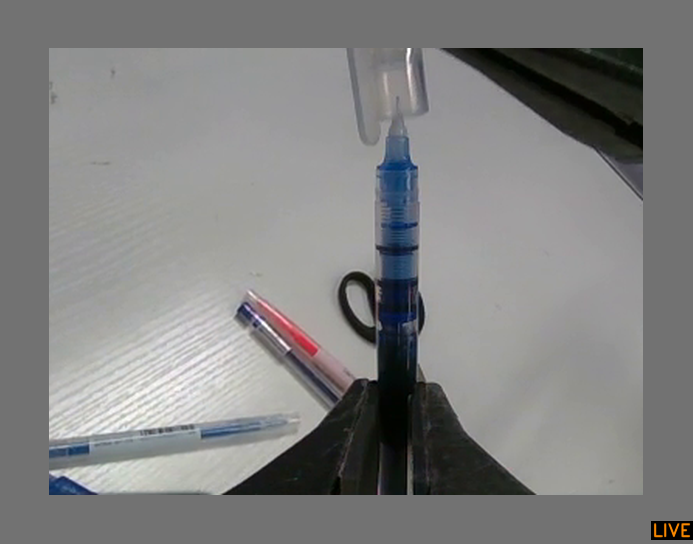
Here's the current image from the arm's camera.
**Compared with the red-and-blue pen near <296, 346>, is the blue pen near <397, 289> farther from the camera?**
No

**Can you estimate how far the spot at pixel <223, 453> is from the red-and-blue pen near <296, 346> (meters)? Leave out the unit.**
0.074

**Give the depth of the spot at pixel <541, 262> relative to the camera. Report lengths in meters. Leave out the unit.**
0.490

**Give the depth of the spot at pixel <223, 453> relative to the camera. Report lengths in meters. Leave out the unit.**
0.301

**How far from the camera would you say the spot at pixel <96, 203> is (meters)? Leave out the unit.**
0.355

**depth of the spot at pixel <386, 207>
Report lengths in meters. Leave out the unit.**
0.136

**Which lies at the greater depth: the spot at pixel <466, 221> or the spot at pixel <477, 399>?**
spot at pixel <466, 221>

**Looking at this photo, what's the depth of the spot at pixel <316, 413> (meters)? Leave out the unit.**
0.334

